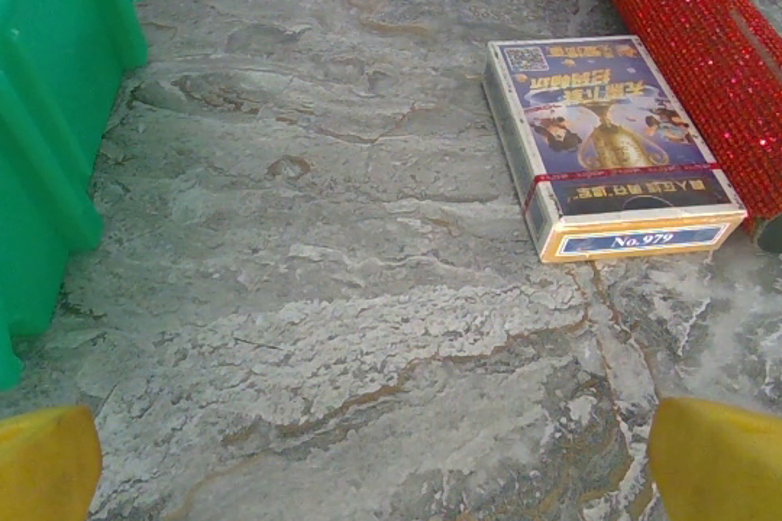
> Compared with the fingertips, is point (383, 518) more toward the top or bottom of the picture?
bottom
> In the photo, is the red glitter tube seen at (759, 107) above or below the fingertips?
above
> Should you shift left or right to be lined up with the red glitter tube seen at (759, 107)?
right
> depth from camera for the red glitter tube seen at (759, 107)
6.7 inches
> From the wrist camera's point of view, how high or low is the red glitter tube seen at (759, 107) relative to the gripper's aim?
1.1 inches up
